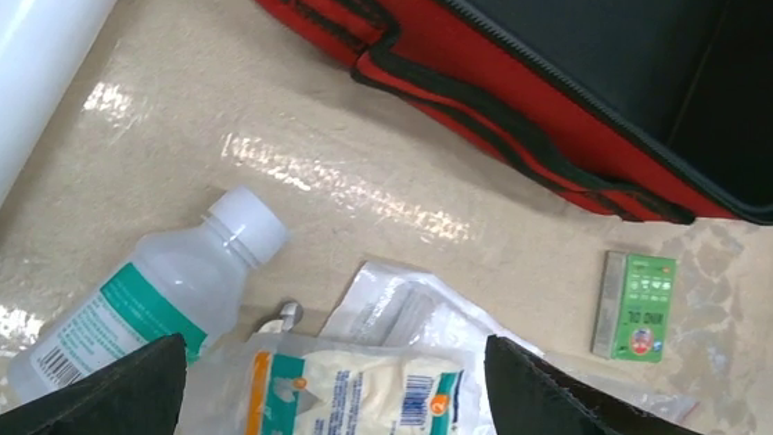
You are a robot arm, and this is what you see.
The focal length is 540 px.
**how far left-right is the green box located at (639, 281) relative to the hand
[centimetres] Digits only. Use signs: + is right.**
+15.4

**If the end effector travels 21 centimeters straight along where it's pointed, does it stop short of the green box located at (639, 281)? (yes/no)**
No.

